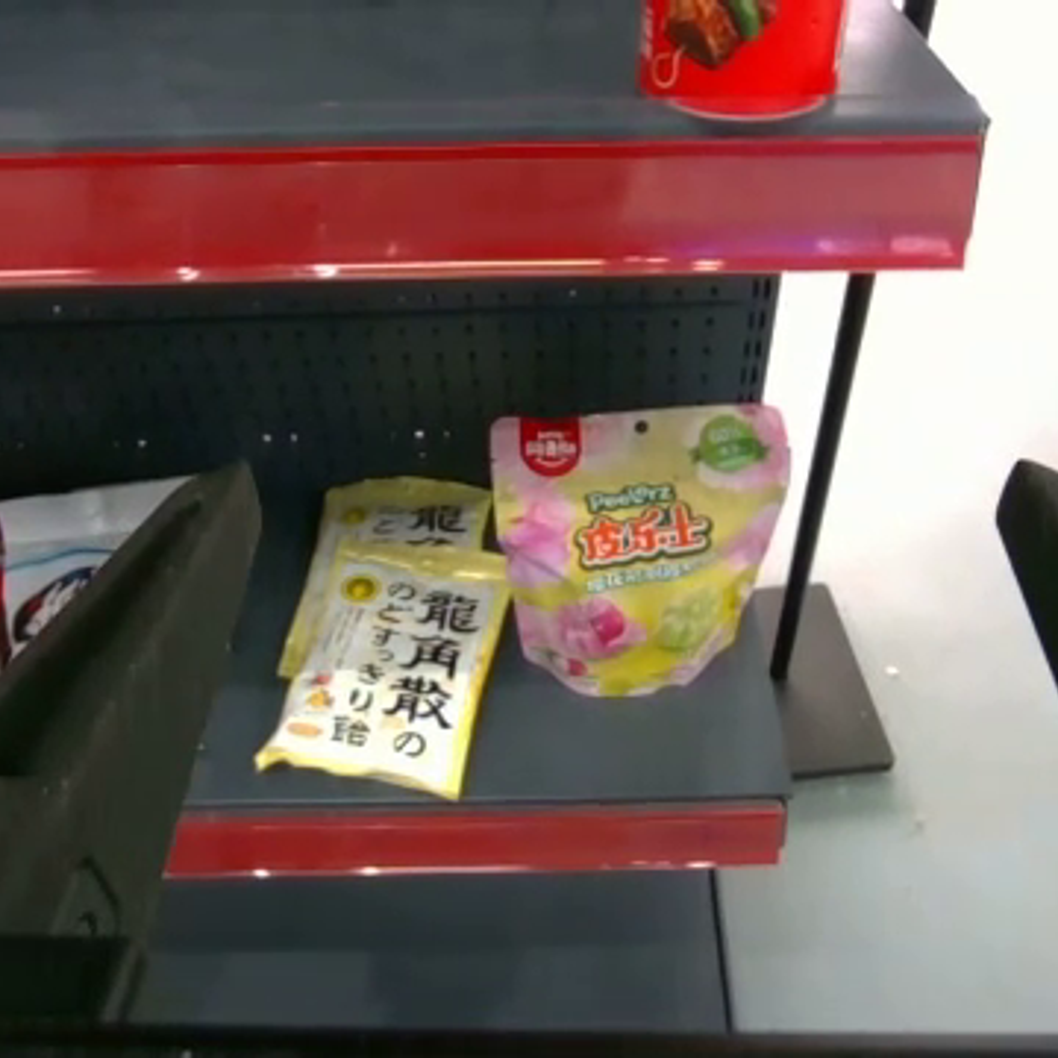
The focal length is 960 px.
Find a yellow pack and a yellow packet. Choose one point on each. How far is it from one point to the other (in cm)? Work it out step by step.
Yellow pack: at (642, 495), depth ≈ 56.6 cm
Yellow packet: at (386, 689), depth ≈ 63.7 cm
Gap across the image ≈ 20.5 cm
Depth gap = 63.7 − 56.6 = 7.1 cm
Distance = √(gap across the image² + depth gap²) = √(20.5² + 7.1²) = 21.7 cm
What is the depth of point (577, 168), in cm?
30.0
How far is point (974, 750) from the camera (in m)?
1.20
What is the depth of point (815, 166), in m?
0.30
